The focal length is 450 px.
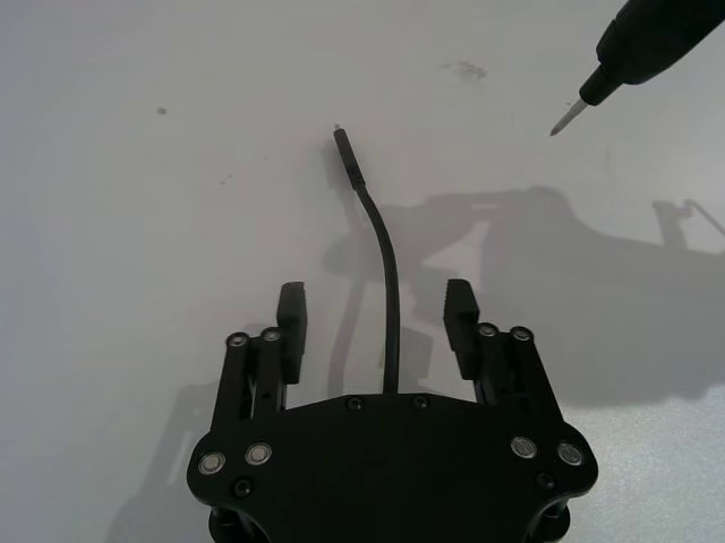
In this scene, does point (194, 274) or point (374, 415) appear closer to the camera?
point (374, 415)

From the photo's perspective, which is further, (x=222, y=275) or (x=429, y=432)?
(x=222, y=275)

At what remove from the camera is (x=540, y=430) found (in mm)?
108

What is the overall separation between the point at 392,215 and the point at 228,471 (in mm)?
163

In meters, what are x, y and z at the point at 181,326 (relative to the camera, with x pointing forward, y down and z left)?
(0.207, 0.025, 0.084)

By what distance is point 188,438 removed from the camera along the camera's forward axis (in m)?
0.184

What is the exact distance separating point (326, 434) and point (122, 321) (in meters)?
0.145

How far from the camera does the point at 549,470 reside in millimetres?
99

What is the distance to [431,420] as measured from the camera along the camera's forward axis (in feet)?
0.362

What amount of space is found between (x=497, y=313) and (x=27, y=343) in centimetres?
22.1

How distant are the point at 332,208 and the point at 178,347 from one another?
0.336ft

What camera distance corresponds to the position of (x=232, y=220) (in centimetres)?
23.1

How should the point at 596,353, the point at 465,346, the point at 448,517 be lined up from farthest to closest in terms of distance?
the point at 596,353
the point at 465,346
the point at 448,517

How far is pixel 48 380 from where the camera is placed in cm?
19.7

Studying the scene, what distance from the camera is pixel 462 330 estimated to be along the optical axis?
15.4 centimetres

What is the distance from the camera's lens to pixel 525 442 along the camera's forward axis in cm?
10.5

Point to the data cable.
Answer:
(390, 273)

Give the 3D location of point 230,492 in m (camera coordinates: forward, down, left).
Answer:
(0.097, 0.048, 0.029)
